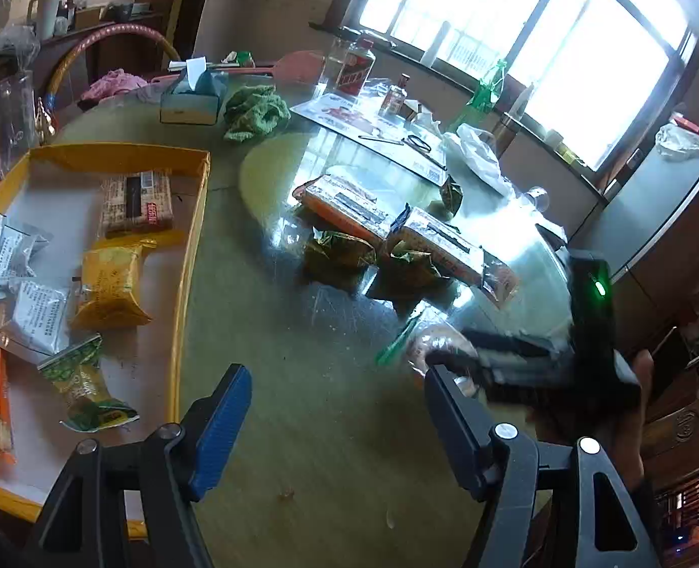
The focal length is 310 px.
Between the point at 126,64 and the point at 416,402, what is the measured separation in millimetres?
1666

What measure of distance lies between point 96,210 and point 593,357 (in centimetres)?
42.1

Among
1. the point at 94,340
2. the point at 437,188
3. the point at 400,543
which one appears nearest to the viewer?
the point at 94,340

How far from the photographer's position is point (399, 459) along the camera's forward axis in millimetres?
234

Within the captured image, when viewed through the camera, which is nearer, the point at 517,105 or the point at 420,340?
the point at 420,340

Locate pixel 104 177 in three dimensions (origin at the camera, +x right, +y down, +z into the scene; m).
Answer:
(-0.256, -0.114, 0.237)

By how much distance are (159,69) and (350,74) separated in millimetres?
1163

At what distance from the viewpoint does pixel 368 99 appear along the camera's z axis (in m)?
0.764

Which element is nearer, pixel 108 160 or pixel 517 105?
pixel 108 160

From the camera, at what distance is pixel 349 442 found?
0.229 m

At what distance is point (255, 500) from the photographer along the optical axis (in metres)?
0.174

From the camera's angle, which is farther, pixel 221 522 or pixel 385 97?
pixel 385 97

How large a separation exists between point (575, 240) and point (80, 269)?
6.648 ft

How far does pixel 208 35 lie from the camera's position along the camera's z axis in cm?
122.8

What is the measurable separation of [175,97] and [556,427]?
55.3 centimetres

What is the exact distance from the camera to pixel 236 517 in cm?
16.0

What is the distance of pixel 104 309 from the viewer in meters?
0.155

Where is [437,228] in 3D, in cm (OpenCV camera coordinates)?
(10.1, -6.3, 34.5)

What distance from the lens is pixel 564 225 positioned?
4.919 ft

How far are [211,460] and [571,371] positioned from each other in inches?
8.02

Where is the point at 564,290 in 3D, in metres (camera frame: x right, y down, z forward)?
(0.448, 0.012, 0.537)

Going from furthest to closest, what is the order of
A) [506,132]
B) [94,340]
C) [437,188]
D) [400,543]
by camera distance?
[506,132] > [437,188] > [400,543] > [94,340]

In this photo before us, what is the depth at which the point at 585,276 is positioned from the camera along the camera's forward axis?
161 millimetres
